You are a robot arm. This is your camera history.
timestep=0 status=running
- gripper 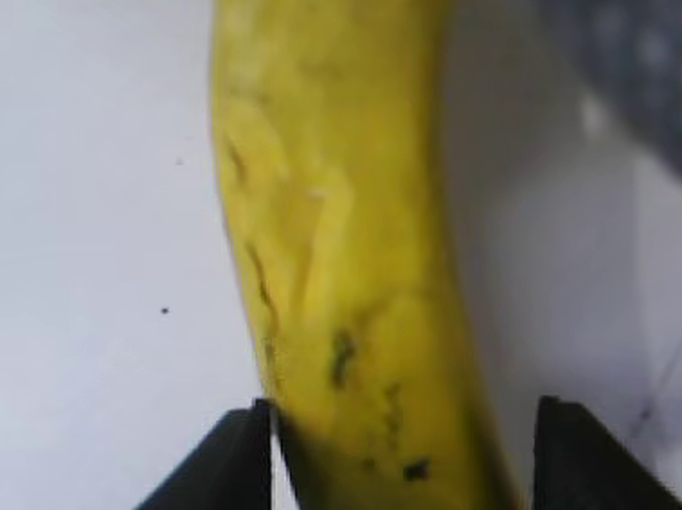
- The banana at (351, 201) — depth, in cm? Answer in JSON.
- {"estimate_cm": 10.5}
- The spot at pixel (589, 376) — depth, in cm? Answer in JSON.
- {"estimate_cm": 15.5}
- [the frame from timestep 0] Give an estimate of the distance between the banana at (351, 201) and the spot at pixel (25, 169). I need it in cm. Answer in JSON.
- {"estimate_cm": 8.5}
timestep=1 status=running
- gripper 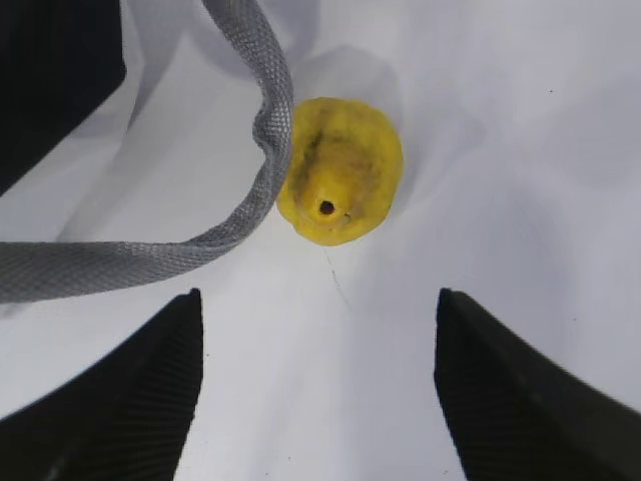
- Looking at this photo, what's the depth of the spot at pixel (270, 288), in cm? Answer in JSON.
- {"estimate_cm": 30.4}
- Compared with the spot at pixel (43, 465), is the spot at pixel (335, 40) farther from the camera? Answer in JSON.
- {"estimate": true}
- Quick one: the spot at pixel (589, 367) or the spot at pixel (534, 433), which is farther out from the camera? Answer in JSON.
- {"estimate": "spot at pixel (589, 367)"}
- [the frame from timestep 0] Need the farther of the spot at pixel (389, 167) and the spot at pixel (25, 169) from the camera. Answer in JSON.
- {"estimate": "spot at pixel (25, 169)"}
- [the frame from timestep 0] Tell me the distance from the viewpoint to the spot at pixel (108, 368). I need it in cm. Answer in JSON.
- {"estimate_cm": 16.9}
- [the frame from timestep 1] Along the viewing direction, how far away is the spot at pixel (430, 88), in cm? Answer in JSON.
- {"estimate_cm": 30.8}
